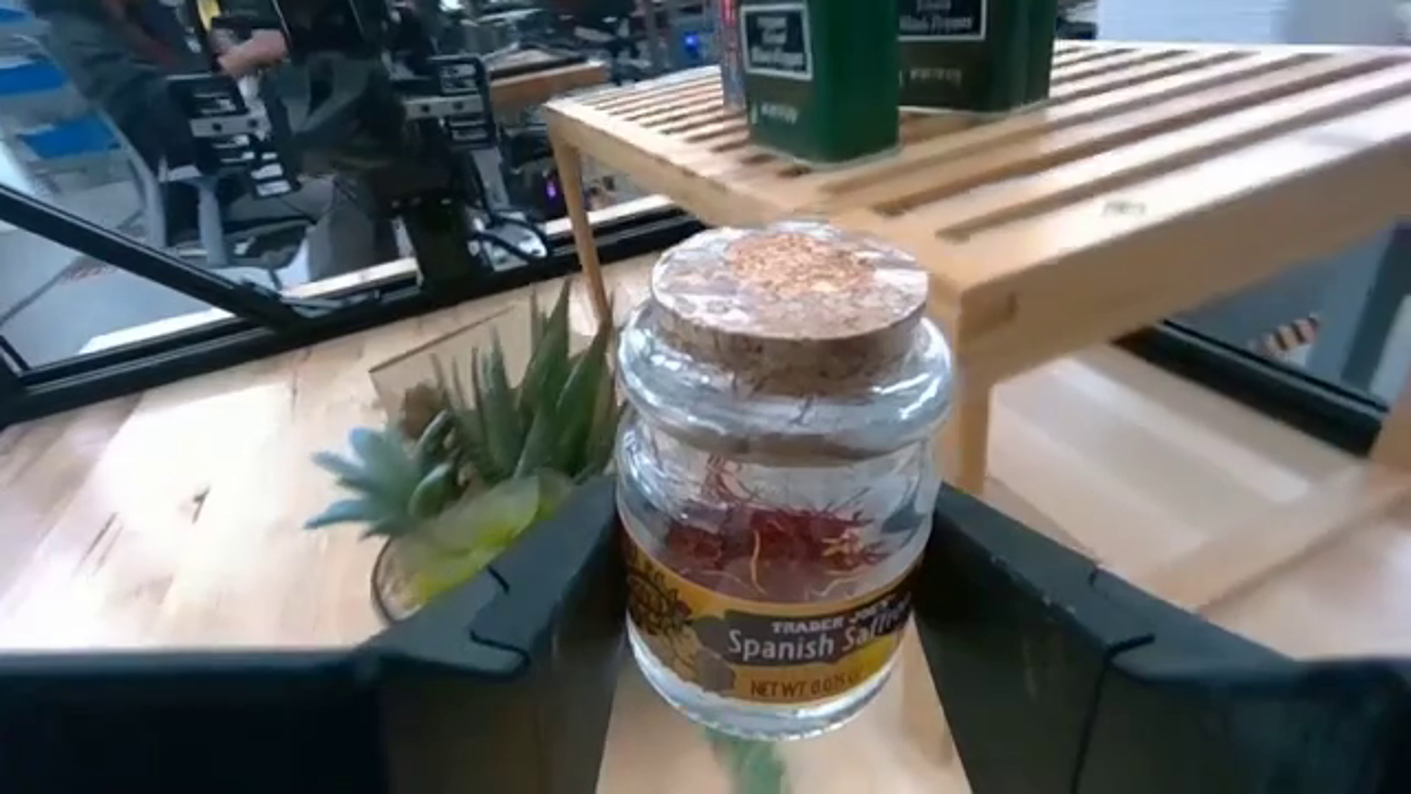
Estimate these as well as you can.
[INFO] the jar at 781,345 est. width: 3.7 cm
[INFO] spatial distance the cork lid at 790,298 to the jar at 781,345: 0.8 cm
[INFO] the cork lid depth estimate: 7.4 cm
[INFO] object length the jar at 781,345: 6.5 cm
